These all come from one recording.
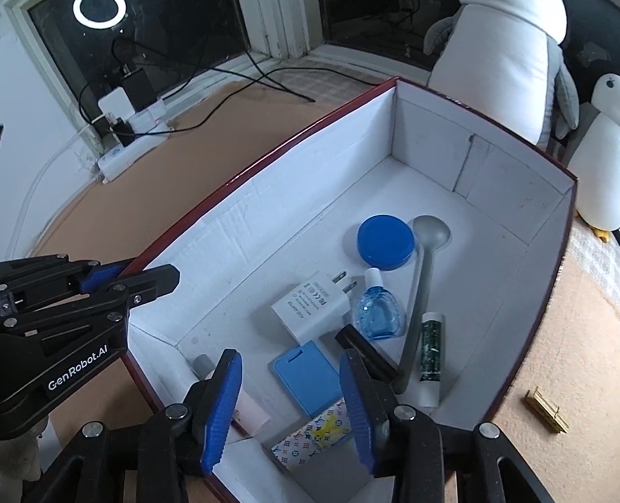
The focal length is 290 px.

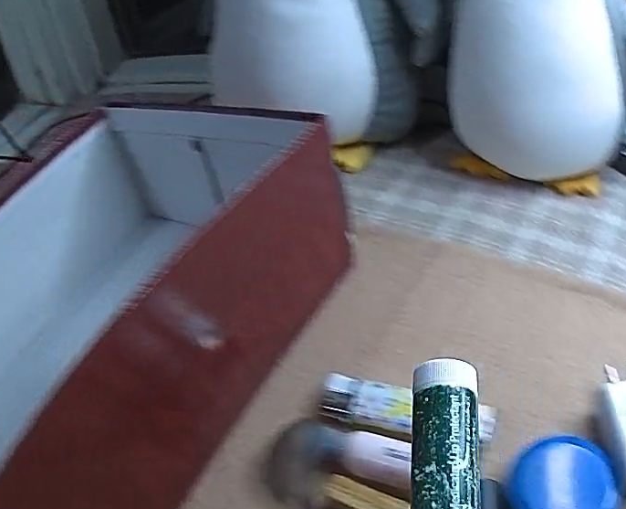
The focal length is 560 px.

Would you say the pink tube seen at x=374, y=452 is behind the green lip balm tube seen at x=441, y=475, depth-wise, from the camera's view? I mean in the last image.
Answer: Yes.
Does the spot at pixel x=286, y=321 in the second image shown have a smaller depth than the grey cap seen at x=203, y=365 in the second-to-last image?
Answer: No.
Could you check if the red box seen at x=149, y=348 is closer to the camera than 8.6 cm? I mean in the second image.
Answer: No.
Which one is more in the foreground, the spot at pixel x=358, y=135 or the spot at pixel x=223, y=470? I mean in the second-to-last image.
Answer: The spot at pixel x=223, y=470.
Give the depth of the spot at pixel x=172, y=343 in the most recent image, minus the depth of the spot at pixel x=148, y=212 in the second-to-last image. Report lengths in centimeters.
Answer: -8.0 cm.
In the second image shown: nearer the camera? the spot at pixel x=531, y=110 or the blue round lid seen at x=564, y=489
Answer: The blue round lid seen at x=564, y=489.
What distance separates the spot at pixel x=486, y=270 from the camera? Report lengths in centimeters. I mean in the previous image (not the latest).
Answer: Approx. 22.8 cm.
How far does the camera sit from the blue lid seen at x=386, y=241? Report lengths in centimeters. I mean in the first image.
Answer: Approx. 23.4 cm.
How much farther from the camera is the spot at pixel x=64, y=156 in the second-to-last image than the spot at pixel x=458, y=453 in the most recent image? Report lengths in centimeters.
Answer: 19.0 cm.
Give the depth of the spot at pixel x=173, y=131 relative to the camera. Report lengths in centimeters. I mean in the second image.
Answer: Approx. 34.4 cm.
